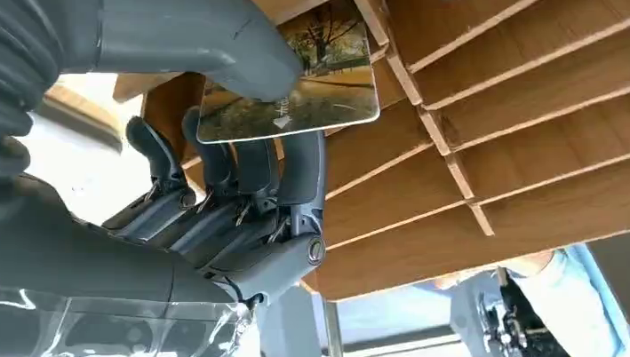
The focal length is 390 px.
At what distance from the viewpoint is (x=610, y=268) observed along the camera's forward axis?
224 mm

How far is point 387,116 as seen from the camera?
167 millimetres

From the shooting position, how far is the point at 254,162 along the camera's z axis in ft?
0.468

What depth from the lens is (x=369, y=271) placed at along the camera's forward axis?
20.6cm

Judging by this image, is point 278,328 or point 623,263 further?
point 278,328

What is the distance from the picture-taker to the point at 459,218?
0.624 feet

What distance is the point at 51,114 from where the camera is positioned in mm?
235

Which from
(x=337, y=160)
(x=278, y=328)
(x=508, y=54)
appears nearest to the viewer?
(x=508, y=54)

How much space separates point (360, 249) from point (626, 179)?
12.0 cm

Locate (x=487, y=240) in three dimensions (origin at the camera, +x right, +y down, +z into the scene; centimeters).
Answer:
(7.8, 2.8, 18.0)

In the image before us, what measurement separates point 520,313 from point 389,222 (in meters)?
2.064

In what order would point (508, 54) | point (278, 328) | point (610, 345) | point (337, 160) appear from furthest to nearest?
point (278, 328) → point (610, 345) → point (337, 160) → point (508, 54)

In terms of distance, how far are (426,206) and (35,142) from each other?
246 millimetres

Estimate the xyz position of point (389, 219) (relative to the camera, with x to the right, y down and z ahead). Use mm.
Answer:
(34, 19, 180)

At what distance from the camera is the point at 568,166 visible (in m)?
0.151

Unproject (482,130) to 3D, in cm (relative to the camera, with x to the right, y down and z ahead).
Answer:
(6.3, -1.8, 14.8)

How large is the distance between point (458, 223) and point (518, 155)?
0.146 feet

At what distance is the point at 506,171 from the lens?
161mm

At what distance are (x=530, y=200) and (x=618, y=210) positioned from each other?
31 mm

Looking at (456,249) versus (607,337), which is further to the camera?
(607,337)

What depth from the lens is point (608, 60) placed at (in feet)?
0.441

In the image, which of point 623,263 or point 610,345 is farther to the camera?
point 610,345

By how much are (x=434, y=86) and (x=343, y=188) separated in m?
0.057
